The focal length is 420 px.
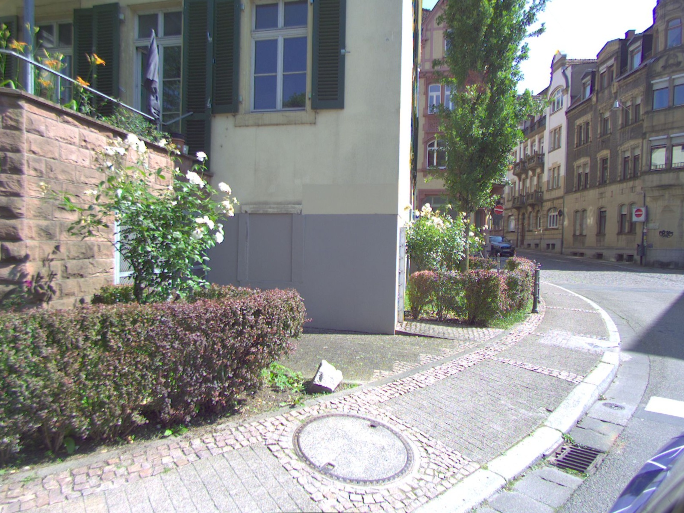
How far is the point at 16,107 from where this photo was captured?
345 cm

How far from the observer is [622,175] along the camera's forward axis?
97.4ft

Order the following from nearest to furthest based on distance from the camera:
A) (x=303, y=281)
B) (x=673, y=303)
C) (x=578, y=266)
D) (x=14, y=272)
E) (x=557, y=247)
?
(x=14, y=272)
(x=303, y=281)
(x=673, y=303)
(x=578, y=266)
(x=557, y=247)

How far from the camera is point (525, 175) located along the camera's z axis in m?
45.8

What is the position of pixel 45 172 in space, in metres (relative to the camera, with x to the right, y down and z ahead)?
(-2.68, -0.73, 3.69)

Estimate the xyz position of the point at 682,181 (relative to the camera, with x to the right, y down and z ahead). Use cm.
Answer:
(1900, -408, 2474)

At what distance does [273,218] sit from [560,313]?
6.00 m

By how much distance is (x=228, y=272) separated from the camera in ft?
22.1

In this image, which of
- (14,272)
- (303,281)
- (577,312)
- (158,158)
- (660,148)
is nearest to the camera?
(14,272)

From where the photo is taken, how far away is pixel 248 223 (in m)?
6.62

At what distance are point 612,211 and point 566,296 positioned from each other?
23.7 metres

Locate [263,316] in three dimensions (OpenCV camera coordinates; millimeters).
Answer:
(-1229, 915, 6607)

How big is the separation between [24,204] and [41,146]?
546mm

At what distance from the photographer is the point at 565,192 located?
37.1 m

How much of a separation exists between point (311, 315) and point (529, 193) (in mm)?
41397

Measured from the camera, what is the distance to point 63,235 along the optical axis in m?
3.90

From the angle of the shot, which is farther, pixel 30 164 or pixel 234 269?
pixel 234 269

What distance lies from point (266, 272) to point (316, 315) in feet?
3.30

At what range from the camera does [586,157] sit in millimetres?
34022

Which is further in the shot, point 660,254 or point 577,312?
point 660,254

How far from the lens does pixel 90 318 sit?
4230mm

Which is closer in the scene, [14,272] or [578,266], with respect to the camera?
[14,272]

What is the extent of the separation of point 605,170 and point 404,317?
31654 millimetres
